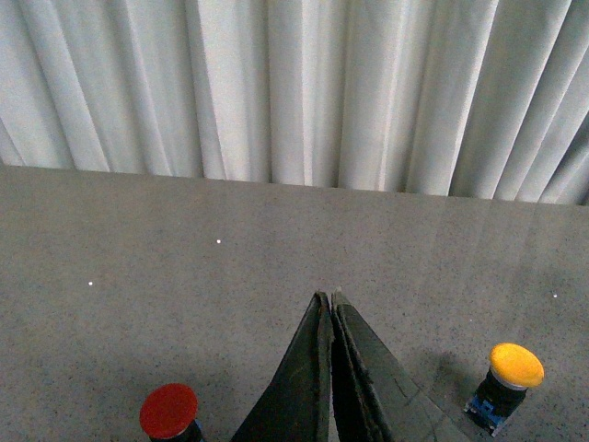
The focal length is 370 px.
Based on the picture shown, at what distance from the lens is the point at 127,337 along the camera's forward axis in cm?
39.2

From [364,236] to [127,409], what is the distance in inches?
15.21

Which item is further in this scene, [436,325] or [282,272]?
[282,272]

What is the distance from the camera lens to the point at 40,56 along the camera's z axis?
0.606 meters

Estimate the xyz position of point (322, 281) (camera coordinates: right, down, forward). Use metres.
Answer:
(0.037, 0.071, 0.476)

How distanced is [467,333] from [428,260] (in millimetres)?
137

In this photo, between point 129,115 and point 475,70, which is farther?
point 129,115

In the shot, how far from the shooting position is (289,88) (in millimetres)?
600

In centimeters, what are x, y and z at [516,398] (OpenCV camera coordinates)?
(17.0, 13.2, 27.9)

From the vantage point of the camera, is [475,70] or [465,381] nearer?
[465,381]

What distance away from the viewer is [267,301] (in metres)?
0.443

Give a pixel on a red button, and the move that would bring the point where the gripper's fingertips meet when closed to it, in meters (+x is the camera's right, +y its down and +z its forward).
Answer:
(168, 412), offset (-0.088, 0.097, 0.129)

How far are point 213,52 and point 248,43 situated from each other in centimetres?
6.0

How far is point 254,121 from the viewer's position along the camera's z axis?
66.3 centimetres

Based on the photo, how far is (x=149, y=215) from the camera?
0.624 metres

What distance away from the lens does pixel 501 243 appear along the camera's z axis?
21.90 inches

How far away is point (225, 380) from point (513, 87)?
1.911 ft

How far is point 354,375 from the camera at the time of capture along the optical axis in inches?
2.81
